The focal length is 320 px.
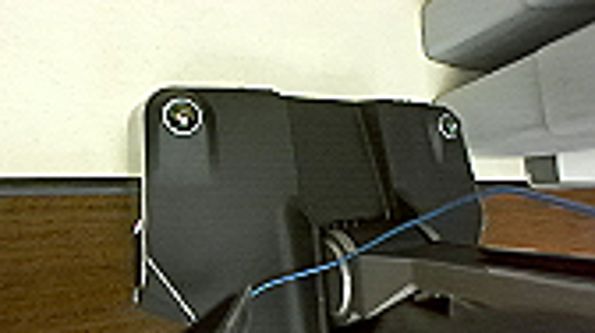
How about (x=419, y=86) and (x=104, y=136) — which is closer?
(x=104, y=136)

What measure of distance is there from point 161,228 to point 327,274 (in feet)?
0.766

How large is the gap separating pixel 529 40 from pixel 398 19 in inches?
14.18

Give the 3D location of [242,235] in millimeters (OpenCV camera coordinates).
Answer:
(-78, 99, 459)

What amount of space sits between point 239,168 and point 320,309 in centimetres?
23.3

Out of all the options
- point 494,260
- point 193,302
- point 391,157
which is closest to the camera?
point 494,260

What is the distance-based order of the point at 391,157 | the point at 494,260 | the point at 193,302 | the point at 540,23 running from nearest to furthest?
the point at 494,260
the point at 193,302
the point at 391,157
the point at 540,23

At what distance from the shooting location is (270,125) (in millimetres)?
524

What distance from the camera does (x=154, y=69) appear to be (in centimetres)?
71.1

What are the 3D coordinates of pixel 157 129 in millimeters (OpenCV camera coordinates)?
(-197, -52, 454)

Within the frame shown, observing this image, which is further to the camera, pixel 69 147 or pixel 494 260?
pixel 69 147

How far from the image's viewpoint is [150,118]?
45.2cm

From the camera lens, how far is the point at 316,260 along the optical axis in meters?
0.451

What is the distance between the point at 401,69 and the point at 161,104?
768 millimetres

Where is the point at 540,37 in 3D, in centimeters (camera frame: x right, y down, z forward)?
(64.9, -34.6, 85.8)

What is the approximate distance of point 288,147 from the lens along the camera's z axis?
524mm

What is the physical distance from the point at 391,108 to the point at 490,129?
362 millimetres

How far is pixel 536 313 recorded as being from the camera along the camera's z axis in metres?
0.221

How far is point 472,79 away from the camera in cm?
103.3

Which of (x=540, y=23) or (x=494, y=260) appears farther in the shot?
(x=540, y=23)

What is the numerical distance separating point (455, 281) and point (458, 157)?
0.447m

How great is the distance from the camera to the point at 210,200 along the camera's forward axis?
461 mm

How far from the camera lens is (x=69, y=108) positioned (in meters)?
0.664
